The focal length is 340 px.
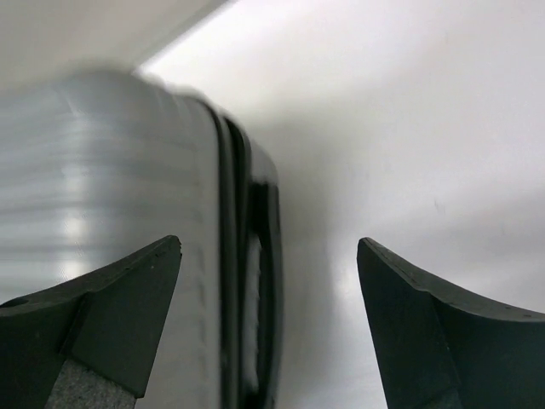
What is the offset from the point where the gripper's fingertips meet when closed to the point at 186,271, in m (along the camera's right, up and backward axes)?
(-0.052, -0.024, -0.056)

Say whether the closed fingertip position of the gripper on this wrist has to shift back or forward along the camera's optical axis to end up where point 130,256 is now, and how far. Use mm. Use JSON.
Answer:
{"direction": "back", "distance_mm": 35}

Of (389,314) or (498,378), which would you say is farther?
(389,314)

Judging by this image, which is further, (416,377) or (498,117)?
(498,117)

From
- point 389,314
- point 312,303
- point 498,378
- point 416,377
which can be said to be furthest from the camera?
point 312,303

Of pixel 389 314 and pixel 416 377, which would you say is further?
pixel 389 314

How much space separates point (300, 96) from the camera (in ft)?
1.277

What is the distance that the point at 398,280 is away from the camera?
0.097 m

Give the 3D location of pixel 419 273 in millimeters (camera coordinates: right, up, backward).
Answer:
(42, -21, -100)

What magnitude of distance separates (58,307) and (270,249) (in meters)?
0.214

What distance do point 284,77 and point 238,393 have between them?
332 millimetres

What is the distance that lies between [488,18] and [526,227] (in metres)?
0.203

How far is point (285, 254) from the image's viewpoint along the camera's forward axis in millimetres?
364

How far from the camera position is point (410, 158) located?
0.326 m

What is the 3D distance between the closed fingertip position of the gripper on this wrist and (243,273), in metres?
0.106

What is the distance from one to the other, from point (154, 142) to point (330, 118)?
0.730ft

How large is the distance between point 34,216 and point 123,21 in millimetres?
375

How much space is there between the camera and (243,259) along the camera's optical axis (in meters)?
0.249

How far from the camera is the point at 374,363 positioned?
0.310 metres

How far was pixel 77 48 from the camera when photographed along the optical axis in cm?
46.6

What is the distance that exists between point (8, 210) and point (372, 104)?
0.322m

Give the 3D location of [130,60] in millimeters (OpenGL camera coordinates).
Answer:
(-231, 219, -511)

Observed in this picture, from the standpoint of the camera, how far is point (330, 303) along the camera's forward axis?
33.6cm

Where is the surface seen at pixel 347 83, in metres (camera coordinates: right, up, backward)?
(0.075, 0.130, -0.367)

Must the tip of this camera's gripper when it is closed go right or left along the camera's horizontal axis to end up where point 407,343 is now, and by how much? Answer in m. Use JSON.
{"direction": "right", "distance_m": 0.041}

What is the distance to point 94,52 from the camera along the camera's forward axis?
18.93 inches

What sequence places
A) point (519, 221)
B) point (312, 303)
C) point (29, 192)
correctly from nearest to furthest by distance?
point (29, 192) < point (519, 221) < point (312, 303)
